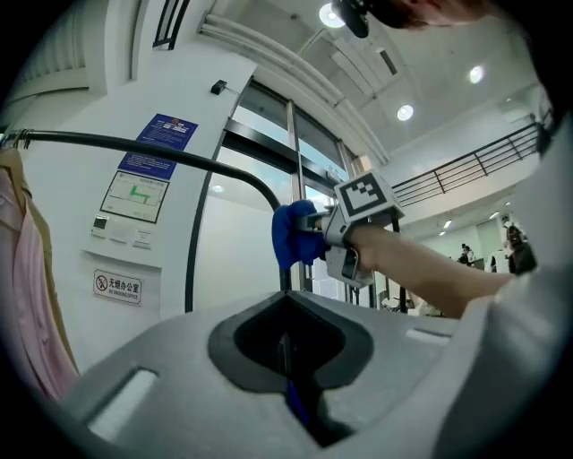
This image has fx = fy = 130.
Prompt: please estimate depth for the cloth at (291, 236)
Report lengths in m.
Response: 0.262m.

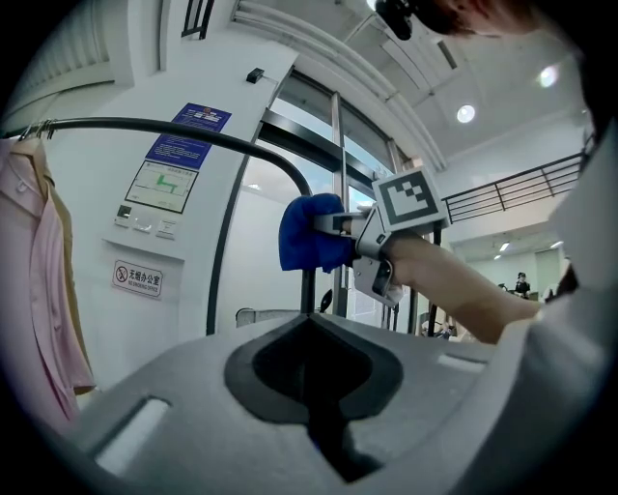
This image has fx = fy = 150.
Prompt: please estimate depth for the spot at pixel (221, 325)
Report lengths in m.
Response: 0.736m.

